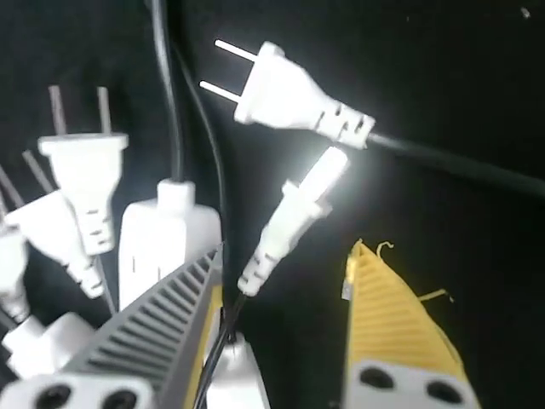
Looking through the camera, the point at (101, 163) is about 12.3 cm away.
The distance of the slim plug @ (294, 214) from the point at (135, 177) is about 5.7 cm.
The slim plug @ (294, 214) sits 12.4 cm from the camera.
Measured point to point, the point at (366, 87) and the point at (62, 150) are 9.5 cm apart.
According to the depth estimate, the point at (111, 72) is 12.5 cm from the camera.
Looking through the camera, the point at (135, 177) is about 13.5 cm away.
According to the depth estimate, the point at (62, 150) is 11.8 cm from the camera.
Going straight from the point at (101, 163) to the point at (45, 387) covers 7.0 cm.
